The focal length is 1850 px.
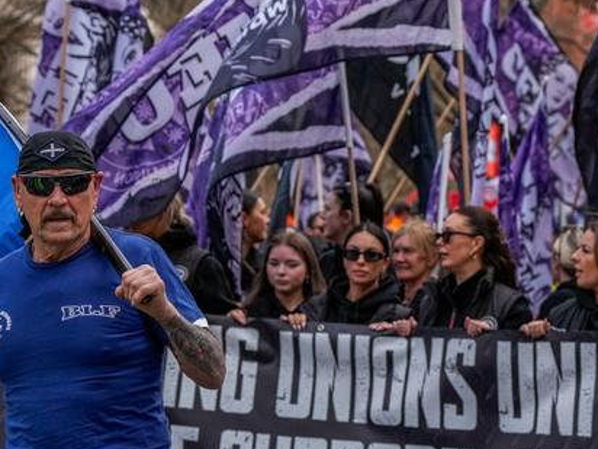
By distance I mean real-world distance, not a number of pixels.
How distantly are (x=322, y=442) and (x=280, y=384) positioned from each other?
0.33 m

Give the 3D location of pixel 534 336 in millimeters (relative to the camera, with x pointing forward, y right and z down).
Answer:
(7485, 950, 450)

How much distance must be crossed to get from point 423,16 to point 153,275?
4.87 metres

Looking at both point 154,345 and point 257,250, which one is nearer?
point 154,345

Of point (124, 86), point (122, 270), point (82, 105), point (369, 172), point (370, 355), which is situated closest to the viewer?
point (122, 270)

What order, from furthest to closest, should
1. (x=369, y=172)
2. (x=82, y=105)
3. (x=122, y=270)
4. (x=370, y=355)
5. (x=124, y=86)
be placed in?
(x=369, y=172)
(x=82, y=105)
(x=124, y=86)
(x=370, y=355)
(x=122, y=270)

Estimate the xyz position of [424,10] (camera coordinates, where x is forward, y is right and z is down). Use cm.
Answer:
(933, 63, -107)

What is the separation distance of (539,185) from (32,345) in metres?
8.43

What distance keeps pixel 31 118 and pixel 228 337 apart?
408cm

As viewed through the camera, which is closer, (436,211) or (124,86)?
(124,86)

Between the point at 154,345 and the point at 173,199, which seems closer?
the point at 154,345

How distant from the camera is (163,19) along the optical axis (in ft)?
92.2

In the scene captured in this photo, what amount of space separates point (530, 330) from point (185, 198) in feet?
15.2

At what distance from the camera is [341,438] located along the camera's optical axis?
7837mm

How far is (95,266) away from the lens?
16.4 ft

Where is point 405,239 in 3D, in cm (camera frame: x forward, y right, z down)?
(856, 49, 7)

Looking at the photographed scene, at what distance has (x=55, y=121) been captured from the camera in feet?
38.6

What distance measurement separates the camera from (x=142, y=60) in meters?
9.41

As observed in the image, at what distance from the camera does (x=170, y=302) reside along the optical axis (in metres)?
4.92

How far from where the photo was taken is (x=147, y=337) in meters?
4.96

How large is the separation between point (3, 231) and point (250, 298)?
2.75m

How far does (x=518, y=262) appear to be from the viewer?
12358 mm

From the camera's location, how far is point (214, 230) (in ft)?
33.0
